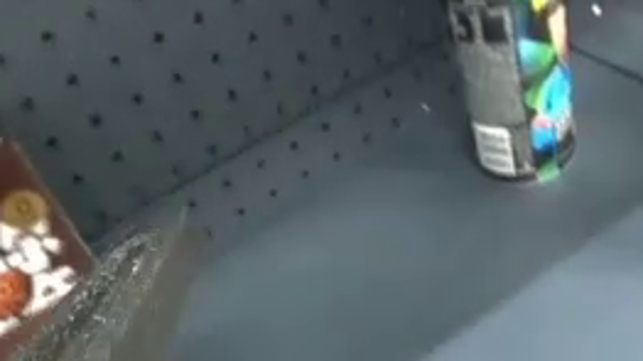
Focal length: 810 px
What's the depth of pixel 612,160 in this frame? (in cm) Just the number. 49.5
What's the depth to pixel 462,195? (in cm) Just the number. 50.4
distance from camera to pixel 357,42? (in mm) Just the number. 521
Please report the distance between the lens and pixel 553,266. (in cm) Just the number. 43.7
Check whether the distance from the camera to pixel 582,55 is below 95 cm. Yes
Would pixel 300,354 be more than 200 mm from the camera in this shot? Yes
